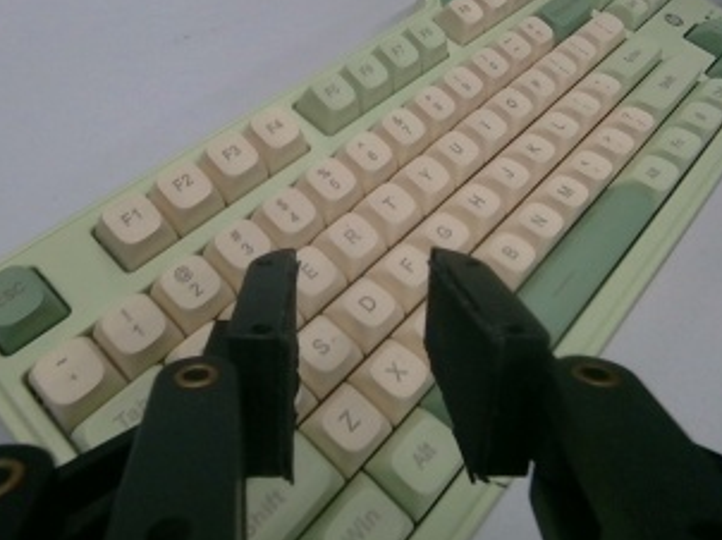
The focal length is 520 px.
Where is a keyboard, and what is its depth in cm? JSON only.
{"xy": [522, 137], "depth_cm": 19.6}
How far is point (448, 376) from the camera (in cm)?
9.0
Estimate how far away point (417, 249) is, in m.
0.16
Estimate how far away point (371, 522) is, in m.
0.12
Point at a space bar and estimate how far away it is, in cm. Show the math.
Location: (560, 287)
Edges: (565, 236), (607, 271)
Span in the image = √((607 - 565)² + (271 - 236)²) = 55 px
Real span ≈ 1.7 cm
Distance from the camera = focal length × real span / span in the image = 520 × 1.7 / 55 = 16.1 cm
